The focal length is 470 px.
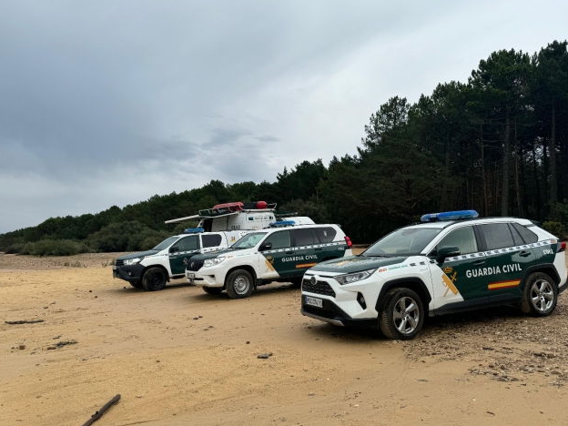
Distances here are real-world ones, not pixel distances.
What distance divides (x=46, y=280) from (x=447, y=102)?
34133 mm

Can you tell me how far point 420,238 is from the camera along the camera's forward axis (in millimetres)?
7307

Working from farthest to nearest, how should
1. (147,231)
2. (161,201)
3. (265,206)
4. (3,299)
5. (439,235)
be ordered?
1. (161,201)
2. (147,231)
3. (265,206)
4. (3,299)
5. (439,235)

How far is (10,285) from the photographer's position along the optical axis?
17.8 m

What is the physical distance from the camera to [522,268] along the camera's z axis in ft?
24.6

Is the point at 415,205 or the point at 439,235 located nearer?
the point at 439,235

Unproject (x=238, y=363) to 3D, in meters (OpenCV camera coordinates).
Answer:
(-0.56, 1.88, 5.79)

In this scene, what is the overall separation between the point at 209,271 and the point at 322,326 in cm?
454

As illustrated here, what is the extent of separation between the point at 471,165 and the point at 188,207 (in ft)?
125

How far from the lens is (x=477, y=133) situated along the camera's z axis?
4043 centimetres

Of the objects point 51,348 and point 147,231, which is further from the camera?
point 147,231

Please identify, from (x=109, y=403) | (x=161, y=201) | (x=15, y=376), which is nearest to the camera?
(x=109, y=403)

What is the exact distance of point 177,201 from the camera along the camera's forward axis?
75037 mm

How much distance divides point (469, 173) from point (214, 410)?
142 ft

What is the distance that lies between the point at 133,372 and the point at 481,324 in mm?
5226

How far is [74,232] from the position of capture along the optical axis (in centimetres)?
7127

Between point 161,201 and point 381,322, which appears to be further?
point 161,201

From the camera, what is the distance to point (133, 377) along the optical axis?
5.37 meters

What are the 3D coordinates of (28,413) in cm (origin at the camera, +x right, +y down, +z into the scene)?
(-247, 194, 449)

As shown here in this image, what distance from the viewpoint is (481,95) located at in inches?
1363

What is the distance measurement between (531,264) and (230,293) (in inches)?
271

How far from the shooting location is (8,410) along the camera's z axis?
4.59 metres

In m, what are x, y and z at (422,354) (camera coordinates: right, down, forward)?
(1.74, 1.77, 5.83)
